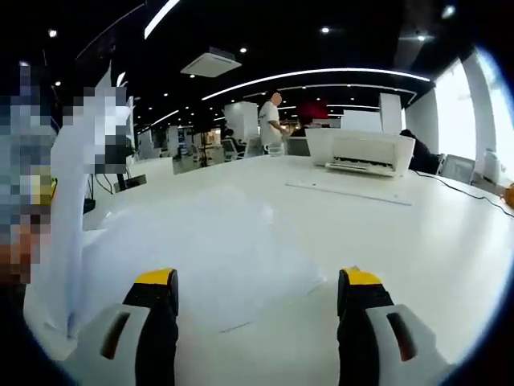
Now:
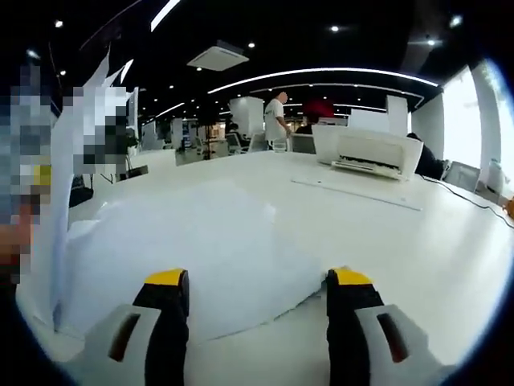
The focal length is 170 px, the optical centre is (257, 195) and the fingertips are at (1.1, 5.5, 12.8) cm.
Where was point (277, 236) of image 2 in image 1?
[275, 237]
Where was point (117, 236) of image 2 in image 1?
[125, 243]
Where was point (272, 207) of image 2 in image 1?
[270, 209]
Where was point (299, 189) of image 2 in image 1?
[295, 192]
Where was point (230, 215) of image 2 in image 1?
[231, 220]
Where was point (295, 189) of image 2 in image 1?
[291, 192]
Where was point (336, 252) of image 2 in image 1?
[333, 252]
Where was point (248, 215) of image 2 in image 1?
[247, 219]
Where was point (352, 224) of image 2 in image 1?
[344, 223]
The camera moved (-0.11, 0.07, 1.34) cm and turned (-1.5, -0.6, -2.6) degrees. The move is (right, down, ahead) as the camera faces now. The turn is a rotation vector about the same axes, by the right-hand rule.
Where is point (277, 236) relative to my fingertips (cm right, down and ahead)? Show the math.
In image 1: (275, 237)
Lens distortion: small
Without the rotation = (275, 237) rotated by (1.5, 0.6, 2.6) degrees = (275, 233)
Shift in y = 233 − 236 = -3 px, too small to triangulate
Depth ≈ 17.1 cm
Right of the camera = (x − centre x) × depth / focal length = (277 − 257) × 17.1 / 170 = 2.0 cm
Down from the camera = (y − centre y) × depth / focal length = (236 − 195) × 17.1 / 170 = 4.1 cm
From the fingertips = (right, down, depth) − fingertips = (2.0, 4.1, 17.1) − (1.1, 5.5, 12.8) = (0.9, -1.4, 4.3) cm
Would the fingertips close on that exact spot? no
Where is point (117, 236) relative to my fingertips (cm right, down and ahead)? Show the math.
In image 1: (125, 243)
Lens distortion: noticeable, but triangulation still works here
Without the rotation = (125, 243) rotated by (1.5, 0.6, 2.6) degrees = (127, 232)
Shift in x = 127 − 117 = 10 px
Pixels from centre = 127 − 257 = -130 px
Depth = (focal length × move right − pixels from centre × move ahead) / shift = (170 × (-0.11) − (-130) × 1.34) / 10 = (-18.7 − (-174.2)) / 10 = 155.5 / 10 = 15.6 cm
Right of the camera ≈ -17.7 cm
Down from the camera ≈ 5.1 cm
From the fingertips = (right, down, depth) − fingertips = (-17.7, 5.1, 15.6) − (1.1, 5.5, 12.8) = (-18.8, -0.4, 2.8) cm
Would the fingertips close on that exact spot? no
